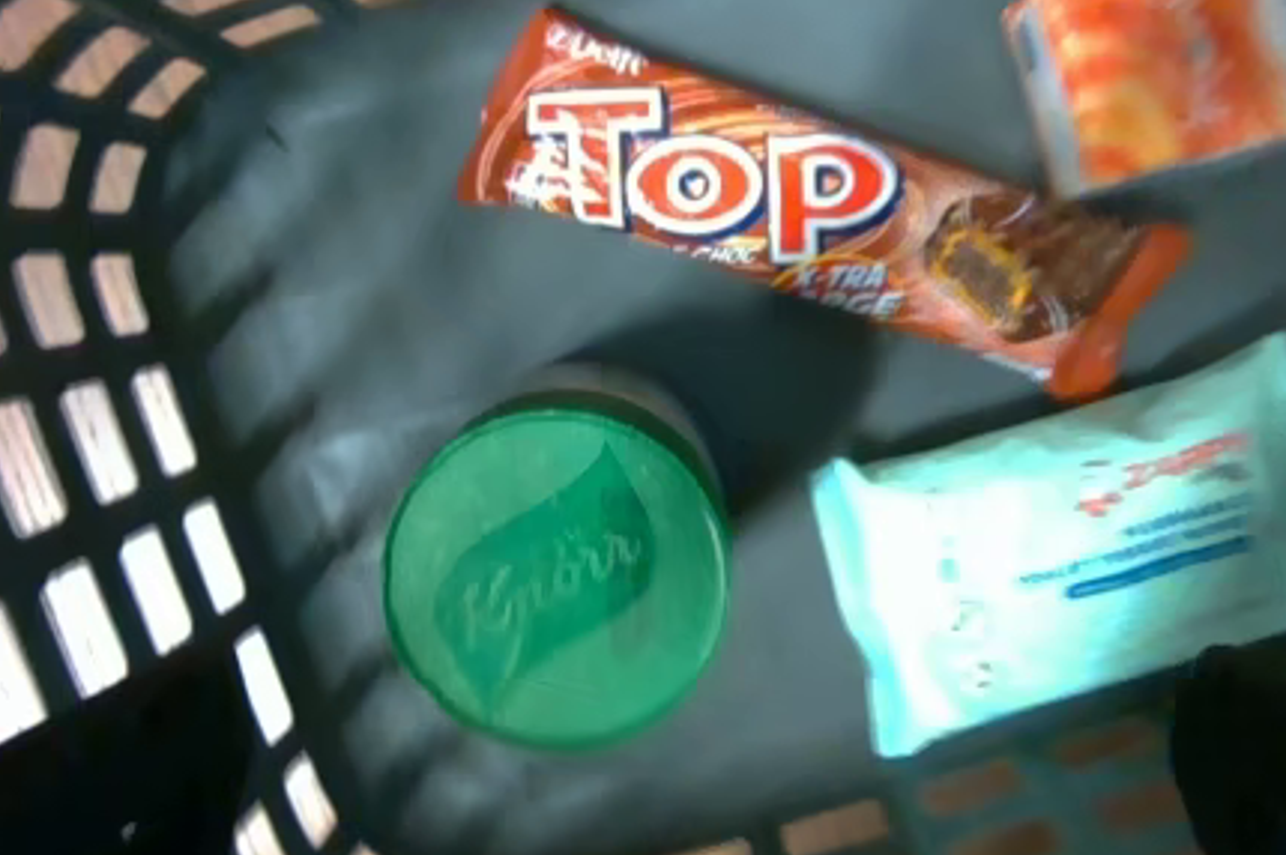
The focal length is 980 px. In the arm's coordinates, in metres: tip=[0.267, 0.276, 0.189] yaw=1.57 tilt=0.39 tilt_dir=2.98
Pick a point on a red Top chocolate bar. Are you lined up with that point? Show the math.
Red Top chocolate bar: pixel (626, 144)
Where the gripper would land: (669, 515)
Error right in the picture ≈ -0.008 m
Error up in the picture ≈ 0.075 m
Picture right, in the arm's axes = (cos(yaw), sin(yaw)) = (cos(1.57), sin(1.57)) = (0.001, 1.000)
Picture up, in the arm's axes = (-sin(yaw), cos(yaw)) = (-1.000, 0.001)
Move = error right × picture right + error up × picture up = -0.008 × (0.001, 1.000) + 0.075 × (-1.000, 0.001) = (-0.075, -0.008) m
New position = tip + move = (0.267, 0.276) + (-0.075, -0.008) = (0.192, 0.268) m
Distance to move = √((-0.075)² + (-0.008)²) = 0.075 m
Lined up (within 0.02 m)? 0.075 ≥ 0.02, so no
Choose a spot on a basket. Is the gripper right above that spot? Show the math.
Basket: pixel (136, 306)
Where the gripper would land: (669, 515)
Error right in the picture ≈ -0.127 m
Error up in the picture ≈ 0.035 m
Picture right, in the arm's axes = (cos(yaw), sin(yaw)) = (cos(1.57), sin(1.57)) = (0.001, 1.000)
Picture up, in the arm's axes = (-sin(yaw), cos(yaw)) = (-1.000, 0.001)
Move = error right × picture right + error up × picture up = -0.127 × (0.001, 1.000) + 0.035 × (-1.000, 0.001) = (-0.035, -0.127) m
New position = tip + move = (0.267, 0.276) + (-0.035, -0.127) = (0.232, 0.149) m
Distance to move = √((-0.035)² + (-0.127)²) = 0.132 m
Lined up (within 0.02 m)? 0.132 ≥ 0.02, so no
